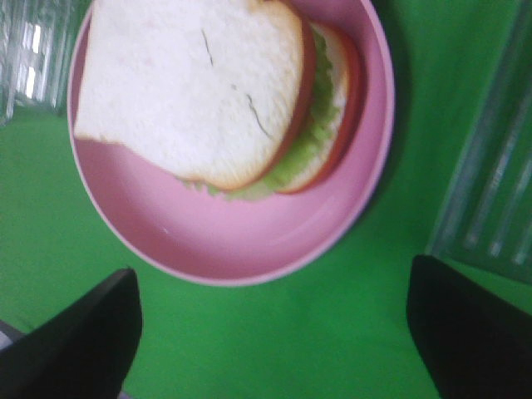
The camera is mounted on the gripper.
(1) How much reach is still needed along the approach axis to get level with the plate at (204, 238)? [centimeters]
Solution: 14.3 cm ahead.
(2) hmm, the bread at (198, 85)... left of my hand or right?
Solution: Confirmed: left.
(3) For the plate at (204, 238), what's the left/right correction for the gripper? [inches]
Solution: 1.5 in left, more or less.
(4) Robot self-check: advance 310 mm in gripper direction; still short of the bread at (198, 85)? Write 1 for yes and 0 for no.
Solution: 0
